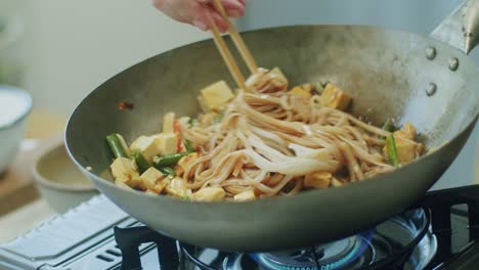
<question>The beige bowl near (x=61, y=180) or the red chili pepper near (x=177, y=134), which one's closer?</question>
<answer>The red chili pepper, it seems.</answer>
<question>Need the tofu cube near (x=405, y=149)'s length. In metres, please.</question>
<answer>About 0.027 m, I think.</answer>
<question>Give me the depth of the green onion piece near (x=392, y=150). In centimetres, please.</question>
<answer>It's about 79.2 cm away.</answer>
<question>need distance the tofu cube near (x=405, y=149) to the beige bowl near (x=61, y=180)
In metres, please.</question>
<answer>Best guess: 0.348 m.</answer>
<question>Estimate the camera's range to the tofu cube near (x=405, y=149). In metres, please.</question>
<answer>Roughly 0.789 m.</answer>
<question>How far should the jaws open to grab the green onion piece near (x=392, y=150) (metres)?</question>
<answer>I'd put it at 0.007 m.</answer>
